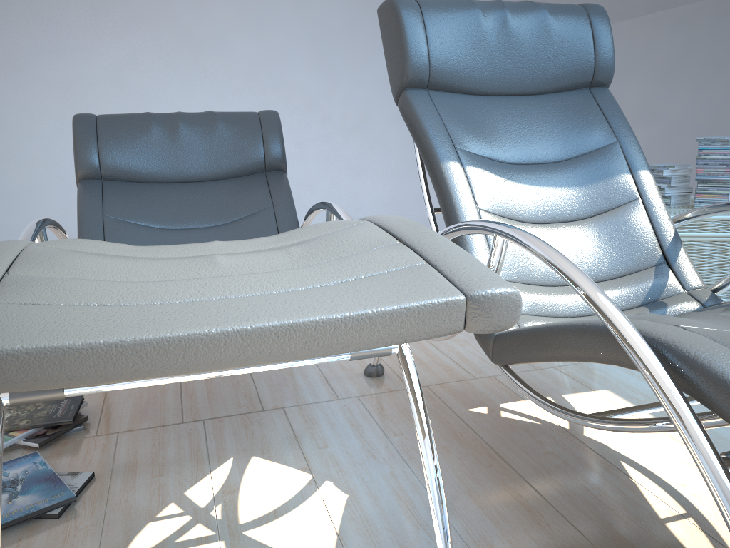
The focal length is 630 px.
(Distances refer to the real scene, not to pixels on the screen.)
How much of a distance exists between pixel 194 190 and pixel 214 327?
1.69 meters

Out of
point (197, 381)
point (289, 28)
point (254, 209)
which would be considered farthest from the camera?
point (289, 28)

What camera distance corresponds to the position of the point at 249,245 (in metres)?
1.05

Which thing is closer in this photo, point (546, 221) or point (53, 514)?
point (53, 514)

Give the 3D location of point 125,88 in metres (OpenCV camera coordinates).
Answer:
(-1.44, -1.12, 3.81)

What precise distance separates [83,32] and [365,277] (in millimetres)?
3617

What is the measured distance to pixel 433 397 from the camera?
2.09 meters

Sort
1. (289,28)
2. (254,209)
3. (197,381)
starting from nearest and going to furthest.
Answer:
(254,209) < (197,381) < (289,28)

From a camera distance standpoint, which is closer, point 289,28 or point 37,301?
point 37,301

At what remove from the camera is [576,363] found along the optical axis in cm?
235

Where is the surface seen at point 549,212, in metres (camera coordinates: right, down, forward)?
(0.52, -0.17, 1.77)

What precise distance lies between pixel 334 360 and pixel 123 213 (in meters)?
1.09

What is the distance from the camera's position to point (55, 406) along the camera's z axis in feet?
6.43

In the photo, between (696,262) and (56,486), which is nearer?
(56,486)

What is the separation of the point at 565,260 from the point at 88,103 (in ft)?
11.4

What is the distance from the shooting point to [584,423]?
1176 millimetres

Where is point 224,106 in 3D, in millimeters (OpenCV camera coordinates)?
(-885, -1056, 3992)

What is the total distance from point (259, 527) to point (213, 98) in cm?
312

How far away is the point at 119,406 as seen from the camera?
2.09 m

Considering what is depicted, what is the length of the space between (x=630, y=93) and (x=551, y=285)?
290 centimetres

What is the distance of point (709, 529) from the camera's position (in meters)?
1.37

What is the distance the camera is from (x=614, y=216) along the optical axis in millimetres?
1792

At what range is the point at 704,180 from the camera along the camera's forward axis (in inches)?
101
